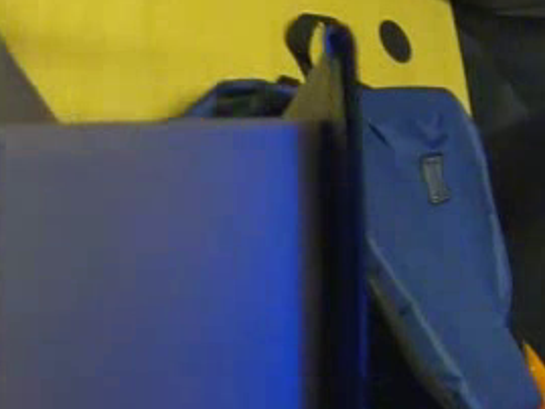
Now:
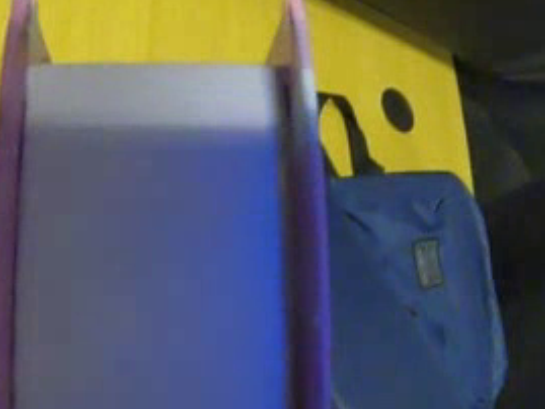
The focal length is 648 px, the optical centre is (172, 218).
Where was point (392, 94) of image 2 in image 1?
[389, 25]
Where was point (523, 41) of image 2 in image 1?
out of view
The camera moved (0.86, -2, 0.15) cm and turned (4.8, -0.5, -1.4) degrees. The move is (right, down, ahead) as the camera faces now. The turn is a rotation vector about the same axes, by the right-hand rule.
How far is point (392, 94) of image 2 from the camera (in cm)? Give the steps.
In image 1: (389, 25)
Lens distortion: too large to triangulate
Estimated depth ≈ 69.7 cm
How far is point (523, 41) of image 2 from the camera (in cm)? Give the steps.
In image 1: out of view, so can't triangulate
Estimated depth ≈ 63.8 cm
